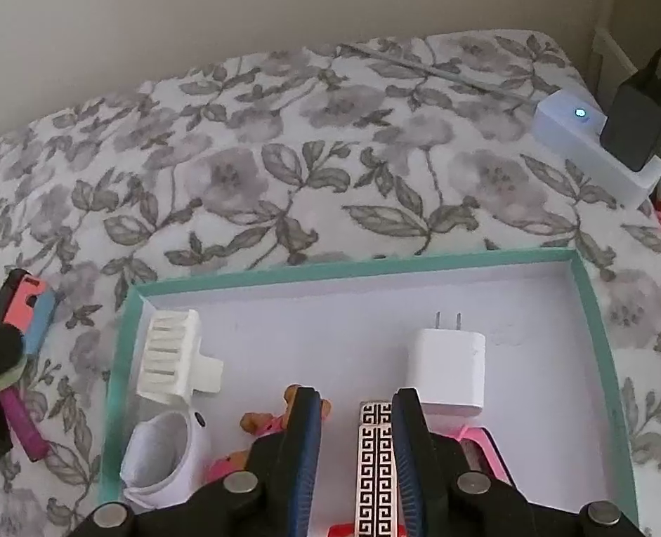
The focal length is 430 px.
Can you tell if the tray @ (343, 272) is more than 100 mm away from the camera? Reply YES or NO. YES
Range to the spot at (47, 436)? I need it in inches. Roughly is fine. 10 in
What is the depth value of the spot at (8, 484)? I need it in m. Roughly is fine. 0.24 m
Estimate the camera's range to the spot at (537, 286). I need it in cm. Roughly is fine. 26 cm
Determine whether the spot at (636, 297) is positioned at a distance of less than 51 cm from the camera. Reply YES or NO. YES
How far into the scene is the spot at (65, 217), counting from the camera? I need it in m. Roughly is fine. 0.37 m
